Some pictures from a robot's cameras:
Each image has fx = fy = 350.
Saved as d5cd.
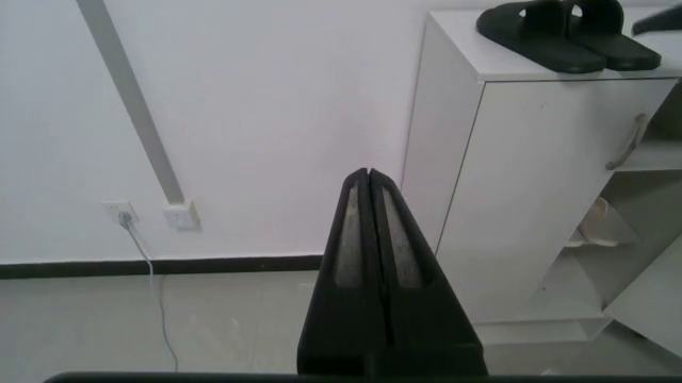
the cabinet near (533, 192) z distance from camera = 484 mm
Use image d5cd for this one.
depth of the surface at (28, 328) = 886 mm
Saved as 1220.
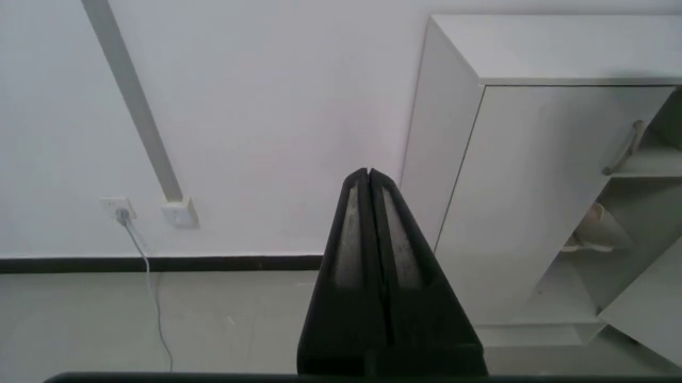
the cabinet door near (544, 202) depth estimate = 500 mm
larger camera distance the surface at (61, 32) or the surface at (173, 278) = the surface at (173, 278)
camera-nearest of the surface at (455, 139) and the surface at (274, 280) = the surface at (455, 139)
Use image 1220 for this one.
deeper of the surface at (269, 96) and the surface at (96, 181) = the surface at (96, 181)
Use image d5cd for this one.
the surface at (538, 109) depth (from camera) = 390 mm
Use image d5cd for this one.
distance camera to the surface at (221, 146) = 707 mm
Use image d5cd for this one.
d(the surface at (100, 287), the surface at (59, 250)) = 142 mm
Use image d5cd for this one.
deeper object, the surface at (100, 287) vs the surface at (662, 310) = the surface at (100, 287)
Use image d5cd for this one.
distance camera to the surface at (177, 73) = 602 mm
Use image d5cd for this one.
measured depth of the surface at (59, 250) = 910 mm
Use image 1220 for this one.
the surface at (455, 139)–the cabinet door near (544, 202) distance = 169 mm
